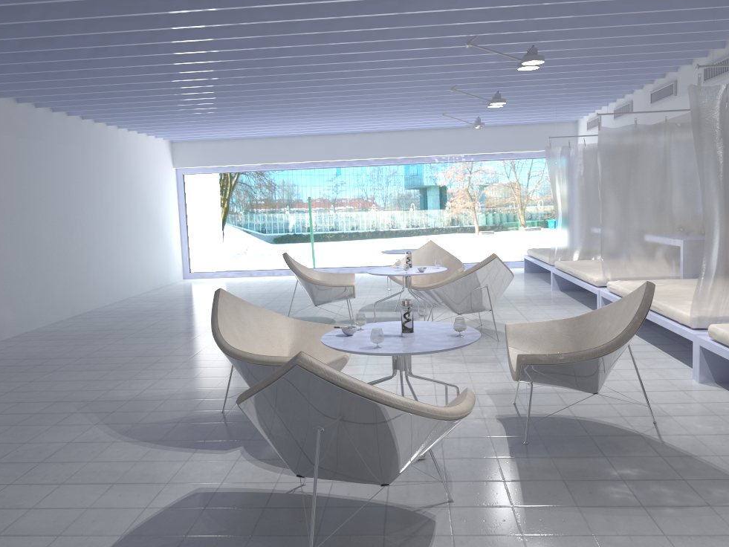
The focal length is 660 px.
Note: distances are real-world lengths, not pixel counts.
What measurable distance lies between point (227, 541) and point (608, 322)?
2.32 m

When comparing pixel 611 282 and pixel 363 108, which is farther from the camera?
pixel 363 108

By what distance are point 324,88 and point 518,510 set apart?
555 centimetres

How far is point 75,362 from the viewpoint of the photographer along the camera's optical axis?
18.1 ft

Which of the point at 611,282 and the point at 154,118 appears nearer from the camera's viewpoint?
the point at 611,282

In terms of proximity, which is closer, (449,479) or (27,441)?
(449,479)

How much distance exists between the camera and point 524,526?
2.45 metres

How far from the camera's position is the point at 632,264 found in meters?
6.35

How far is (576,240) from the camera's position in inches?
336

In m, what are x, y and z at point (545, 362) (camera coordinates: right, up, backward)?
(0.85, -0.42, -3.11)

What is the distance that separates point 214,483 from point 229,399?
1322mm

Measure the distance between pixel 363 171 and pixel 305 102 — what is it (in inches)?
211

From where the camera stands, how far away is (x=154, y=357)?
557 centimetres

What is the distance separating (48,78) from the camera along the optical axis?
5952mm

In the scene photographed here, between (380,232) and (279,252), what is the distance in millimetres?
2123

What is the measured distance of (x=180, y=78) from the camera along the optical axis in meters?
6.22

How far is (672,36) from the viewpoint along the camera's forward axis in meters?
5.53

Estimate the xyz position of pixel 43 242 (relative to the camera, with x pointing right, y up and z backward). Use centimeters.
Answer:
(-366, 35, -749)

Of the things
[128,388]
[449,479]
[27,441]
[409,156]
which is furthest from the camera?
[409,156]

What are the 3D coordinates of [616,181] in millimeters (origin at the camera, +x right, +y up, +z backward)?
(2392, 872, -6273)

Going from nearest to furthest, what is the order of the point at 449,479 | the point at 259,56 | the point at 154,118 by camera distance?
the point at 449,479 → the point at 259,56 → the point at 154,118

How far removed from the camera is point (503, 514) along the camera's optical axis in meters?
2.55

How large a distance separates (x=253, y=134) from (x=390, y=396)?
9.60 m
